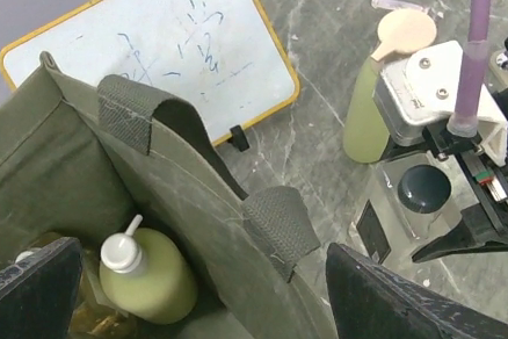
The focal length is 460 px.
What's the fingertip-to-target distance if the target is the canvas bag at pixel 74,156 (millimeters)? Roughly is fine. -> approximately 231 millimeters
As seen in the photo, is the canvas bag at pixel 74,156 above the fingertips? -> yes
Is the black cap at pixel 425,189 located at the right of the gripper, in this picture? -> yes
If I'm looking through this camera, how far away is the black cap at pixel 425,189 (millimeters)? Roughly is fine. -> approximately 328 millimeters
